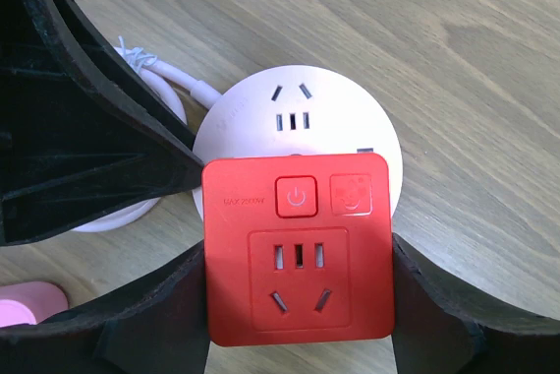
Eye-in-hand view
**From the camera's view, to catch the round pink power socket before it topples sideways into the red square plug adapter, put the support on its right or left side?**
right

**If the arm is centered on the red square plug adapter and needs to be centered on the round pink power socket, does it move left or right in the camera view?**
left

